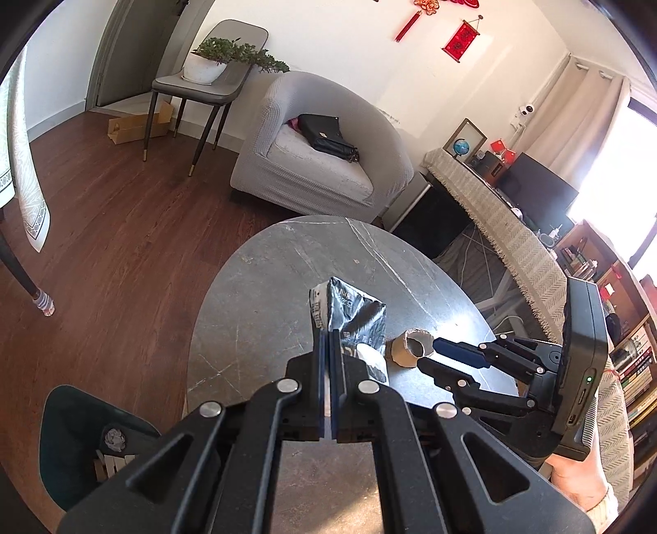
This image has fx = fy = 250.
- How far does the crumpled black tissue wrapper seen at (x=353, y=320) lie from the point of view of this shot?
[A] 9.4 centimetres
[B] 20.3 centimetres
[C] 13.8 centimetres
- [C]
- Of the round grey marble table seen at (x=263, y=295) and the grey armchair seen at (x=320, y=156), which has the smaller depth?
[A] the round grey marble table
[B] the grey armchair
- [A]
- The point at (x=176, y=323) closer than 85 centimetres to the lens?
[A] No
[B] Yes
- [B]
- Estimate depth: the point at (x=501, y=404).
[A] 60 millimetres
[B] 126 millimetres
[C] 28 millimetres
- [B]
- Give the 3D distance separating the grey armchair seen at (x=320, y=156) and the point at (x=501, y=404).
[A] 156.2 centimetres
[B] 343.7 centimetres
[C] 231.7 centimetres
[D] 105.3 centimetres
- [D]
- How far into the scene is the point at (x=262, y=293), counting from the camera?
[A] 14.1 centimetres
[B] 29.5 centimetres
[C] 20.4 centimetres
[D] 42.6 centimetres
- [C]
